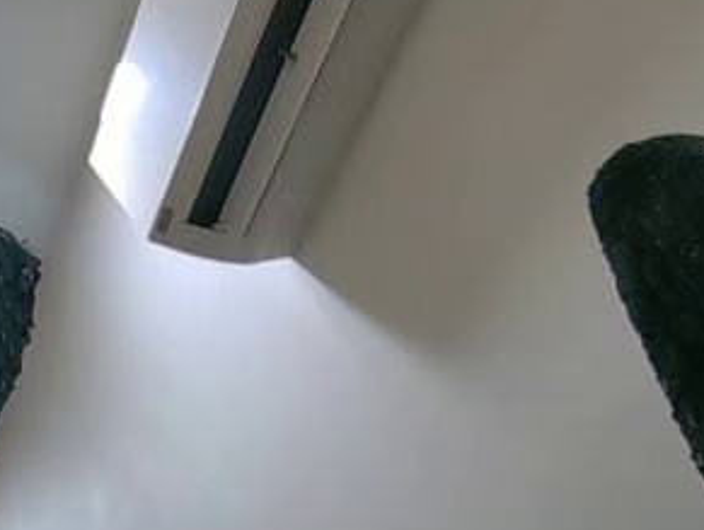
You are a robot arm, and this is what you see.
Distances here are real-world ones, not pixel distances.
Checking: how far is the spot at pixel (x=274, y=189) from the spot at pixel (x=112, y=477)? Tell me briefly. It comes to 37.6 centimeters.
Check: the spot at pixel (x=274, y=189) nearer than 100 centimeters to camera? yes
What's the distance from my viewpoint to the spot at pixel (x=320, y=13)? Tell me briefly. It's about 54.7 centimeters away.
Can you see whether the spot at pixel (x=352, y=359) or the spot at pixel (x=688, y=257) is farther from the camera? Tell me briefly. The spot at pixel (x=352, y=359) sits farther back.
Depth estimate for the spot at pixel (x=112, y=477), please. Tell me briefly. Roughly 87.3 centimeters from the viewpoint.
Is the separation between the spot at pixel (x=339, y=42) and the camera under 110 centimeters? yes
